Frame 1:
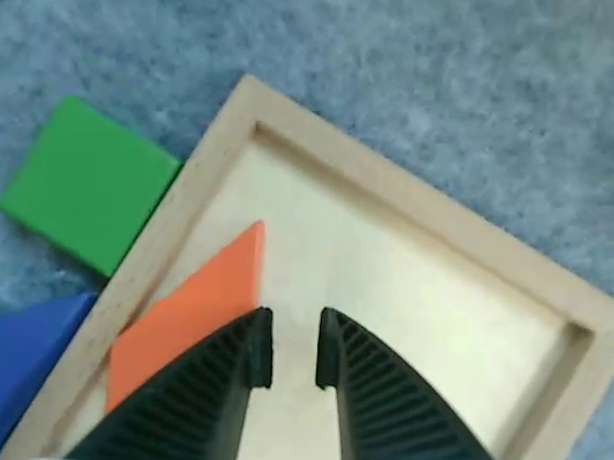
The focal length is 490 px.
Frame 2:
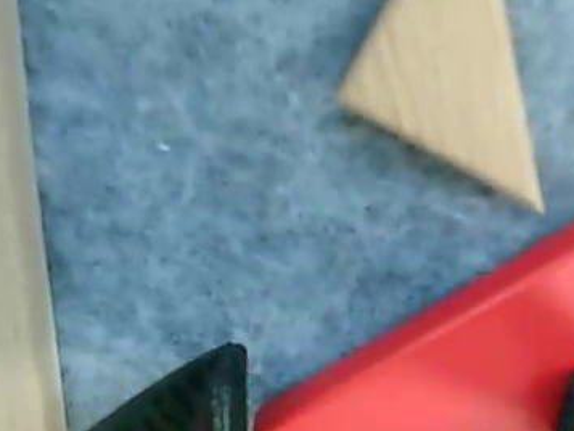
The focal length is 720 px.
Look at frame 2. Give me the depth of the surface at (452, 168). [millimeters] 114
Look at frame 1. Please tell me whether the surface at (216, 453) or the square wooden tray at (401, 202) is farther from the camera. square wooden tray at (401, 202)
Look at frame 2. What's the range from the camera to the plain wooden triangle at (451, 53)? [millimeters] 100
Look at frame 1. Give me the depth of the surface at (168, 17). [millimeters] 139
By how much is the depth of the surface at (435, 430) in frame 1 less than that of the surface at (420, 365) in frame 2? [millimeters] 29
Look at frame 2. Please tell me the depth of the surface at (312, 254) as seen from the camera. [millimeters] 120
